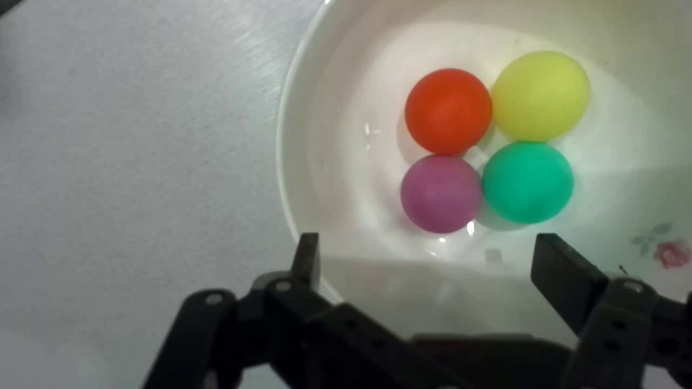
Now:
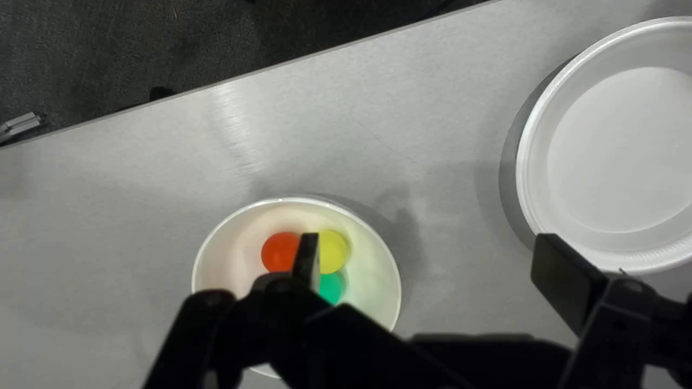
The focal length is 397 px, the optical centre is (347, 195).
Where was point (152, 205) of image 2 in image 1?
[201, 85]
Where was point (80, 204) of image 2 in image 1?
[95, 107]
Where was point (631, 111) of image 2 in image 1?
out of view
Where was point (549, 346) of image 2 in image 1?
on the gripper
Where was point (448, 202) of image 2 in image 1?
out of view
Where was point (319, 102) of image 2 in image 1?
out of view
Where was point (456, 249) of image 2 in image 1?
out of view
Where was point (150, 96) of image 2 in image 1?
hidden
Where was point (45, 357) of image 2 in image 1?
[87, 369]
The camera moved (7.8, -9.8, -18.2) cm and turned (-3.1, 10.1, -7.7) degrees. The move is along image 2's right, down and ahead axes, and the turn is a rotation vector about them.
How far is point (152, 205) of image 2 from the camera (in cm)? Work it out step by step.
In image 1: (201, 85)
Lens distortion: small
Without the rotation = (201, 85) rotated by (3.1, -10.1, 7.7) degrees = (132, 25)
Disparity in y = 25 - 205 = -180 px
Pixels from centre = 25 - 195 = -170 px
Depth = (focal length * move down - pixels from centre * move ahead) / disparity = (397 * (-9.8) - (-170) * (-18.2)) / (-180) = (-3890.6 - 3094) / (-180) = -6984.6 / (-180) = 38.8 cm
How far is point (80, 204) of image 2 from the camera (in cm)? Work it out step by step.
In image 1: (95, 107)
Lens distortion: small
Without the rotation = (95, 107) rotated by (3.1, -10.1, 7.7) degrees = (-4, 26)
Disparity in y = 26 - 204 = -178 px
Pixels from centre = 26 - 195 = -169 px
Depth = (focal length * move down - pixels from centre * move ahead) / disparity = (397 * (-9.8) - (-169) * (-18.2)) / (-178) = (-3890.6 - 3075.8) / (-178) = -6966.4 / (-178) = 39.1 cm
